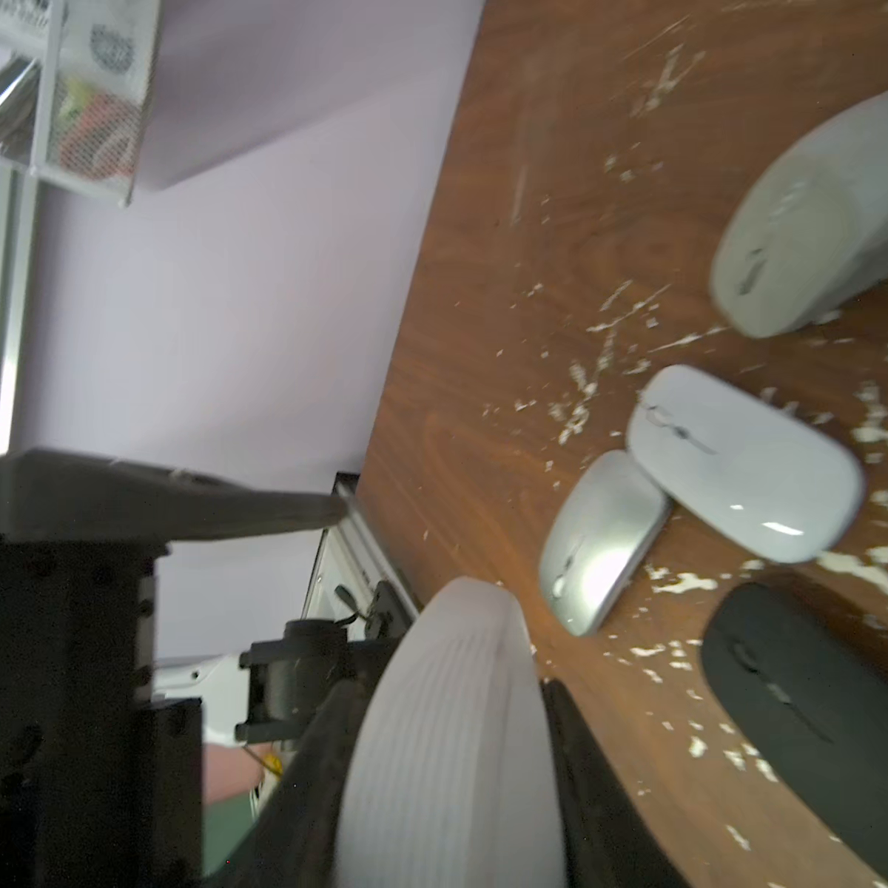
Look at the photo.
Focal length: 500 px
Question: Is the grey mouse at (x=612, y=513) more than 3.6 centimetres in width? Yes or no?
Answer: yes

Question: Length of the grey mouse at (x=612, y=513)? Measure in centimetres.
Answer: Approximately 9.9 centimetres.

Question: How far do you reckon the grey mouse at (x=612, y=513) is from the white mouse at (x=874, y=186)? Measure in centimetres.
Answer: I'd say 17.1 centimetres.

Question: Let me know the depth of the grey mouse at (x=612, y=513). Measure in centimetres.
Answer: I'd say 28.0 centimetres.

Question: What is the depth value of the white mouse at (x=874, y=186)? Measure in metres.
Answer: 0.183 metres from the camera.

